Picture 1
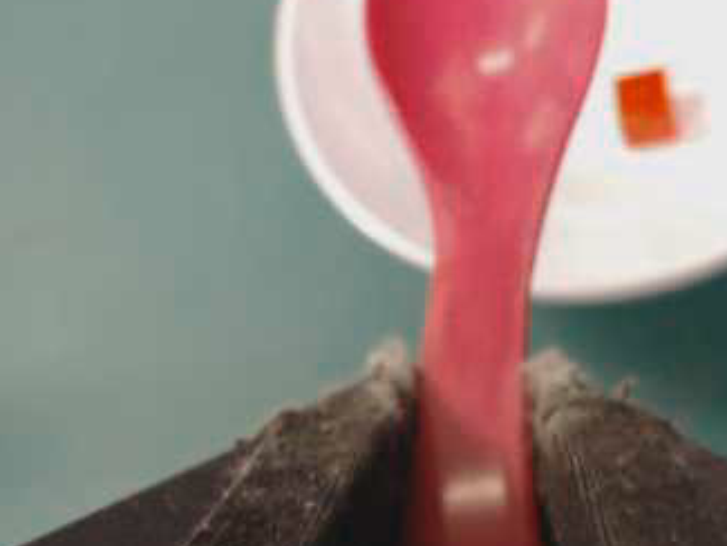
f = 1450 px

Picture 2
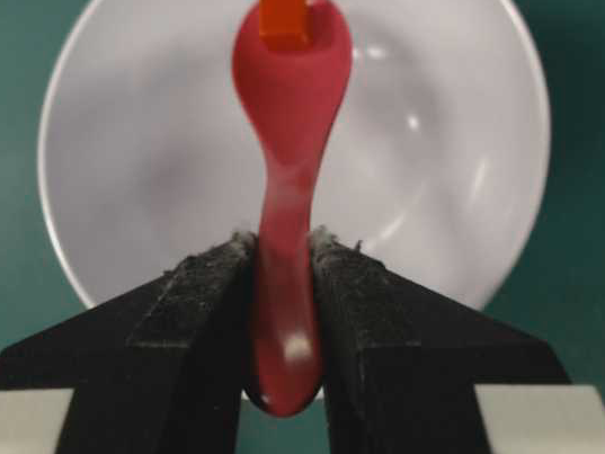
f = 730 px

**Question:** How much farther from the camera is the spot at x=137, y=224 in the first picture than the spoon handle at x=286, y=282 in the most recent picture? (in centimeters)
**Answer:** 28.5cm

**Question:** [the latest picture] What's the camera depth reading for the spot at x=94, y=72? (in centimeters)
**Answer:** About 23.9cm

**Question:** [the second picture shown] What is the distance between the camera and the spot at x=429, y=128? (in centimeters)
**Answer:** About 25.2cm

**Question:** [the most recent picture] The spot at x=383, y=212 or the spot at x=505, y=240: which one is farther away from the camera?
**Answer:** The spot at x=383, y=212

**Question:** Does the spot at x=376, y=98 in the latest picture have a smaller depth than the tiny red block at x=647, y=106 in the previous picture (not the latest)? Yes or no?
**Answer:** Yes

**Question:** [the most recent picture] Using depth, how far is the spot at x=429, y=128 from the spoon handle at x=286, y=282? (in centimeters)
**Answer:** About 11.8cm

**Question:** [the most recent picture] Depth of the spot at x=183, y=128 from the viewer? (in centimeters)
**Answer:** About 26.9cm

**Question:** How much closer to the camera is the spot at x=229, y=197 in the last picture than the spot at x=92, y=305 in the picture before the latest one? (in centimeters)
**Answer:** 16.0cm

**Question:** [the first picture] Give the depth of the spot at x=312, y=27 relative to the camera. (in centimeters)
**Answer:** About 36.7cm

